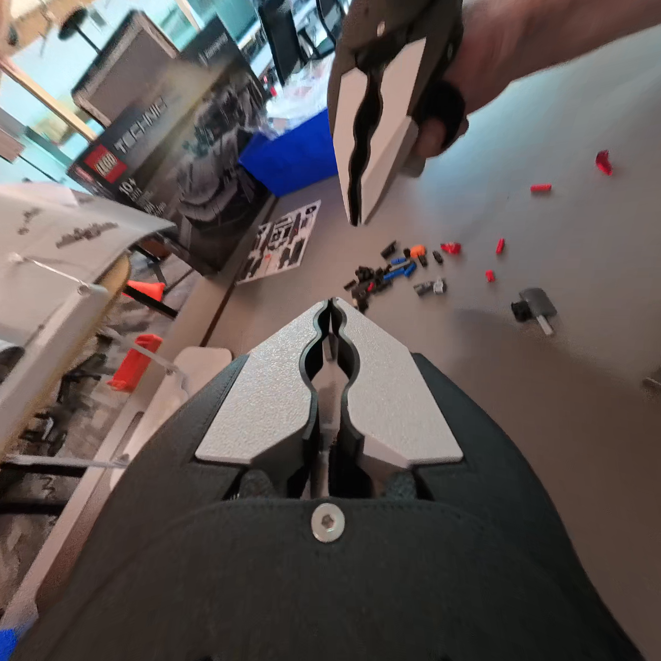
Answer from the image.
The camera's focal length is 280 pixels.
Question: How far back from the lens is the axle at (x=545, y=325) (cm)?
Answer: The camera is 19.4 centimeters from the axle at (x=545, y=325).

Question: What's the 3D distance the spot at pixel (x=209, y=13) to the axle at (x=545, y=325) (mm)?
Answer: My estimate is 6828 millimeters.

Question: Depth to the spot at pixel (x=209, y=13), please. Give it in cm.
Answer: 437.0 centimeters, roughly.

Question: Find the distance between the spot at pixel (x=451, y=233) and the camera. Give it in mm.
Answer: Maybe 289 millimeters.

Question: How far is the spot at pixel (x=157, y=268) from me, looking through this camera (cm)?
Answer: About 379.8 centimeters from the camera.

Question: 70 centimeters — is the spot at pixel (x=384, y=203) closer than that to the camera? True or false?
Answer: true

